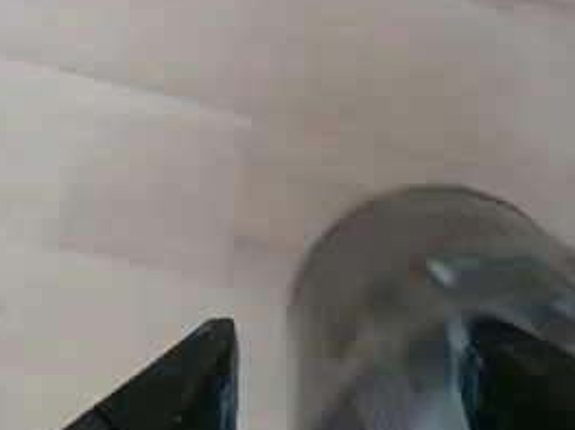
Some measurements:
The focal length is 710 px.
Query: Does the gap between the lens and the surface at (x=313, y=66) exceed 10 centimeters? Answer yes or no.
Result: Yes
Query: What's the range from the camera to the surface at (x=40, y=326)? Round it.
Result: 19 centimeters
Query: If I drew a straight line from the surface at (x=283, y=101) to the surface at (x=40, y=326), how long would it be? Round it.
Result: 9 centimeters
